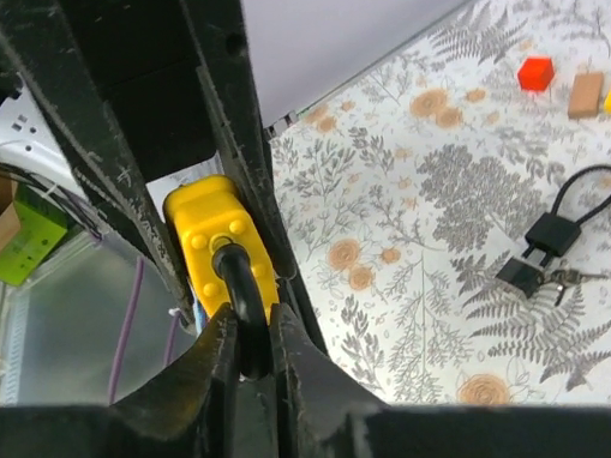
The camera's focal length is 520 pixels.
The depth of the spot at pixel (x=445, y=273) is 51.6 centimetres.
The distance between the lens and the spot at pixel (x=24, y=273) is 88.8 centimetres.
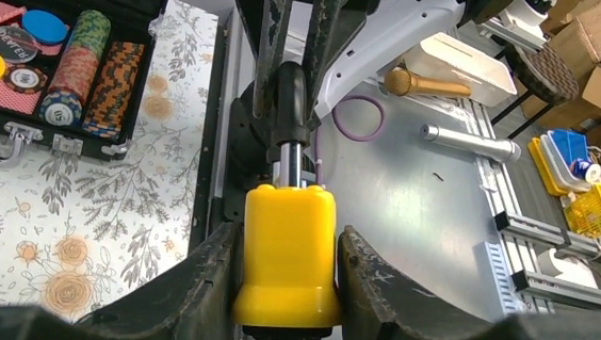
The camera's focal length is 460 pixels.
The depth of the spot at pixel (x=514, y=246) is 79.9 centimetres.
The distance between the lens and the spot at pixel (x=206, y=256) is 11.0 centimetres.
